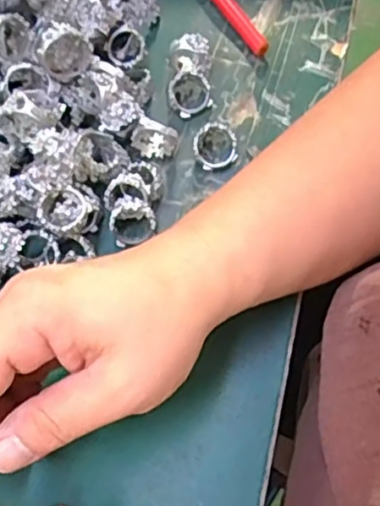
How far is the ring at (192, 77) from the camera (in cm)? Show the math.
Endpoints: (186, 33), (190, 119)
Actual span ≈ 4.6 cm
Apparent span = √((190 - 186)² + (119 - 33)²) = 86 px
Focal length ≈ 630 px
Distance = focal length × actual span / apparent span = 630 × 4.6 / 86 = 33.7 cm
